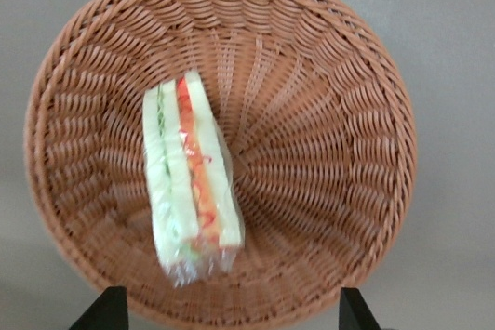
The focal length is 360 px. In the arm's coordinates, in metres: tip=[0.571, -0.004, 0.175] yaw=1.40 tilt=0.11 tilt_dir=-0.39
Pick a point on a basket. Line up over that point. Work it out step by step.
Basket: pixel (304, 86)
Going straight down, the gripper lands at: (244, 242)
Error right in the image ≈ 0.044 m
Error up in the image ≈ 0.087 m
Image right, in the arm's axes = (cos(yaw), sin(yaw)) = (cos(1.40), sin(1.40)) = (0.170, 0.985)
Image up, in the arm's axes = (-sin(yaw), cos(yaw)) = (-0.985, 0.170)
Move = error right * image right + error up * image up = 0.044 * (0.170, 0.985) + 0.087 * (-0.985, 0.170) = (-0.078, 0.058) m
New position = tip + move = (0.571, -0.004) + (-0.078, 0.058) = (0.493, 0.054) m
Distance to move = sqrt((-0.078)^2 + 0.058^2) = 0.097 m
Lined up to begin with (within 0.02 m)? 0.097 >= 0.02, so no
